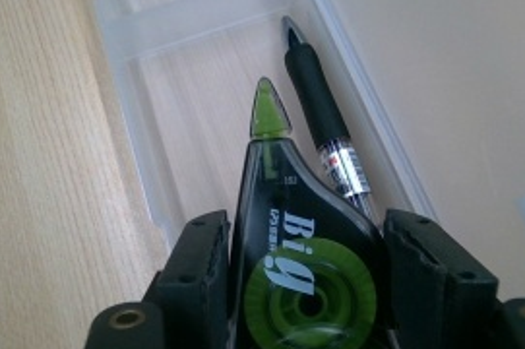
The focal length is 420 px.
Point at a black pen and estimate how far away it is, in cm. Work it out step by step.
Pixel: (324, 119)
Edge pixels: (311, 129), (341, 117)
Size in pixels = sqrt((341 - 311)^2 + (129 - 117)^2) = 32 px
True size: about 1.1 cm
Depth = focal length * true size / size in pixels = 420 * 1.1 / 32 = 14.4 cm
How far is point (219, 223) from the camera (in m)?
0.093
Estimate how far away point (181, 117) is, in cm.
15.2
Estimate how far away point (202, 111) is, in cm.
15.2
